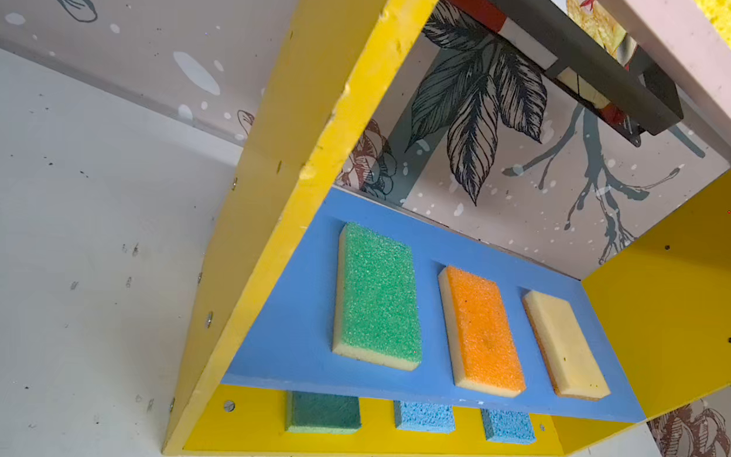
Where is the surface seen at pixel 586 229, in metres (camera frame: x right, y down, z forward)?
(0.500, 0.002, 0.830)

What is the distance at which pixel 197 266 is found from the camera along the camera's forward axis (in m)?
0.457

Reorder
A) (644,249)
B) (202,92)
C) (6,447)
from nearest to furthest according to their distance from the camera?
(6,447)
(644,249)
(202,92)

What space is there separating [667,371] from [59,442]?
0.604 m

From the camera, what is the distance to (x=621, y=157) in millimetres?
711

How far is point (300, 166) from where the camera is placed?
15.3cm

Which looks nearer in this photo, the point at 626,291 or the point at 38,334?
the point at 38,334

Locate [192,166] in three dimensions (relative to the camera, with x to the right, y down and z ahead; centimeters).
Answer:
(-21.4, -7.1, 54.7)

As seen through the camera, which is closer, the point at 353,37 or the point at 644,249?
the point at 353,37

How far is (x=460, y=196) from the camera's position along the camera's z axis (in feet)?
2.489

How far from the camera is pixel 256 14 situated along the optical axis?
54.8 centimetres

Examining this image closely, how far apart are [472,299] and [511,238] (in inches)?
20.11

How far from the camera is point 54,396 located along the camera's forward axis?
0.331 m

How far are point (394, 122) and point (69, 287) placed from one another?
1.509ft

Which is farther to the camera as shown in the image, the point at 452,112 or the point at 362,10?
the point at 452,112

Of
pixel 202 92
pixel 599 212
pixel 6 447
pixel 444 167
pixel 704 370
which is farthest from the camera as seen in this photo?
pixel 599 212

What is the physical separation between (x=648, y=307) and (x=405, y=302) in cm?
36.7

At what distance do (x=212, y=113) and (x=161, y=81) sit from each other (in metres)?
0.069

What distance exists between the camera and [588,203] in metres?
0.783

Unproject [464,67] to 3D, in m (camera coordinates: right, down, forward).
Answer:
(0.155, -0.226, 0.601)

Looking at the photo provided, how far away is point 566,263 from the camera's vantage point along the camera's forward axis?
903 mm

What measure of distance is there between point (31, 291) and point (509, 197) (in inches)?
27.66

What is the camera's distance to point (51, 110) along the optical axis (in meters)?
0.501
